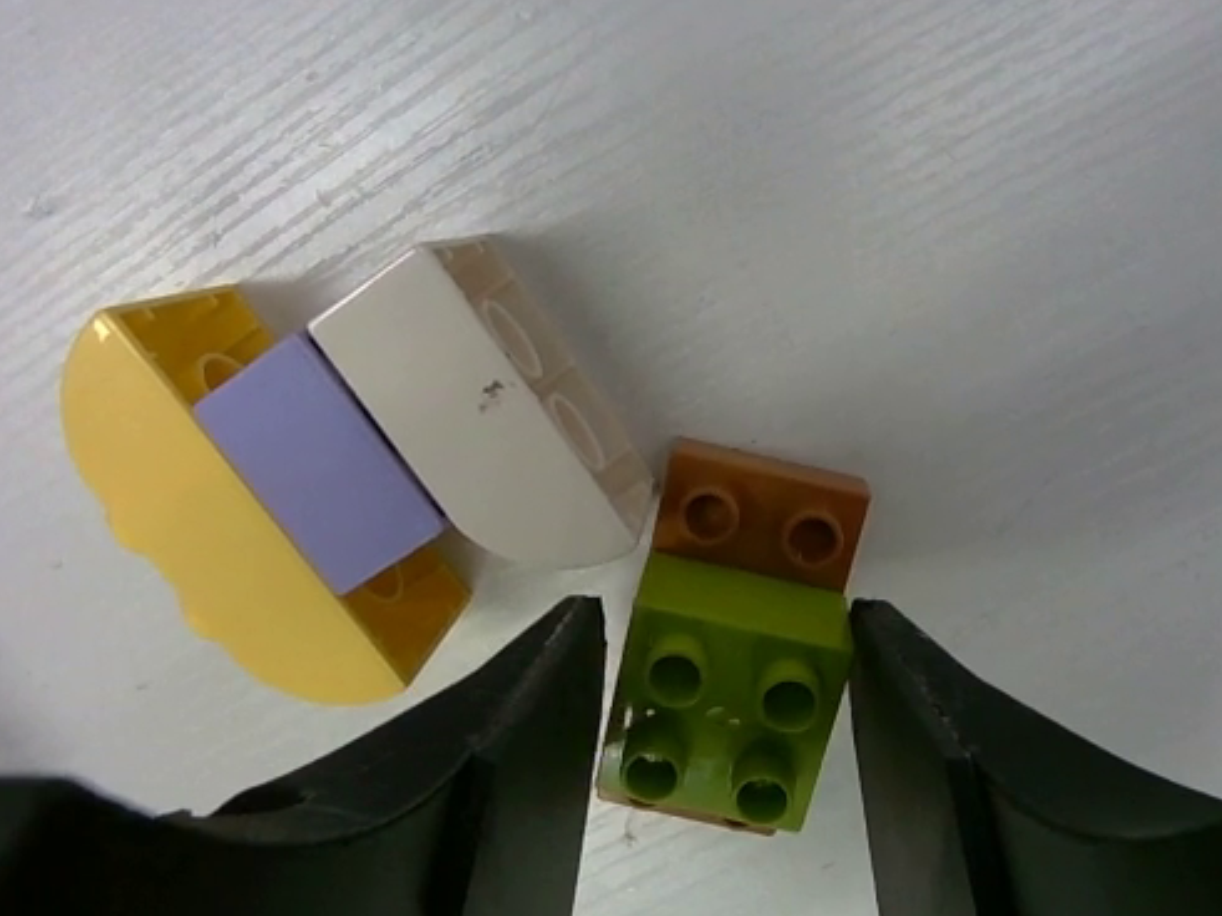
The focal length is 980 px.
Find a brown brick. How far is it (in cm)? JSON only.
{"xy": [762, 504], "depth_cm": 14.5}
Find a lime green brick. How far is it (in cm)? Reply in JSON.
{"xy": [727, 700], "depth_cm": 13.6}
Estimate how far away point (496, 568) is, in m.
0.163
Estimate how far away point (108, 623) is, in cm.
16.9
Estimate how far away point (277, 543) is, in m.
0.130
